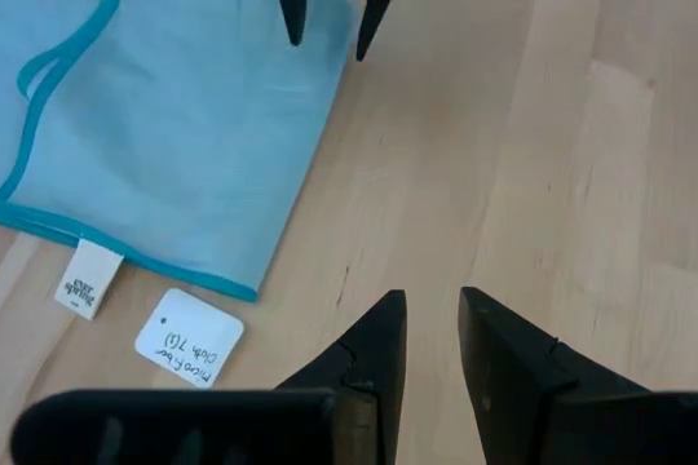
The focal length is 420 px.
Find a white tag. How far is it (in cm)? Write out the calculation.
Pixel: (190, 333)
Opposite edges: (152, 316), (226, 357)
Apparent size = sqrt((226 - 152)**2 + (357 - 316)**2) = 85 px
True size ~ 4.3 cm
Distance from the camera = focal length * true size / apparent size = 420 * 4.3 / 85 = 21.2 cm
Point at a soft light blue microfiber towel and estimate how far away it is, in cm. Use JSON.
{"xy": [153, 102], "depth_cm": 24.1}
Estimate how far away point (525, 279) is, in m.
0.24
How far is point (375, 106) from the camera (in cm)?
25.7
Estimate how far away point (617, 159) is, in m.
0.27
